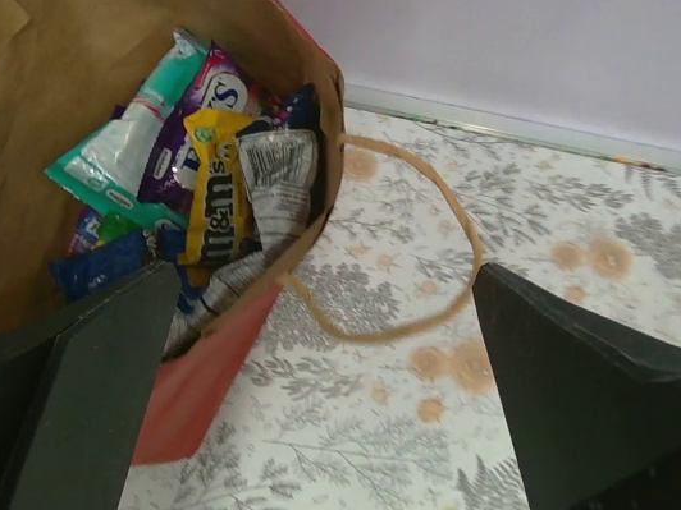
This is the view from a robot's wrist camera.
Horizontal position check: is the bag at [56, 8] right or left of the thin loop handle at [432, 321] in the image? Left.
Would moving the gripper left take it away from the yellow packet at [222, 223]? No.
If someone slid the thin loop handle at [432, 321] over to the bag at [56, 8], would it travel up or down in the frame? Up.
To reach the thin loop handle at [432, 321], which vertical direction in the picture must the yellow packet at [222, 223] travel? Down.
